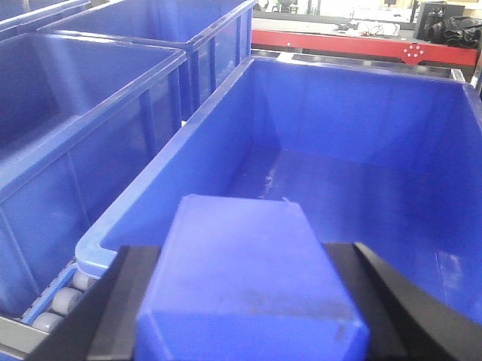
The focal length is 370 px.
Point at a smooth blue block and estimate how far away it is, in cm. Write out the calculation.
Position in the image: (245, 271)
Edge pixels: (151, 278), (339, 278)
Span in the image = 339 − 151 = 188 px
Actual span ≈ 3.8 cm
Depth = focal length × actual span / span in the image = 370 × 3.8 / 188 = 7.5 cm
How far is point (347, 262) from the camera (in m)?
0.10
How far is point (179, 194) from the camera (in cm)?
41.9
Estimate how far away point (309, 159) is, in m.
0.67
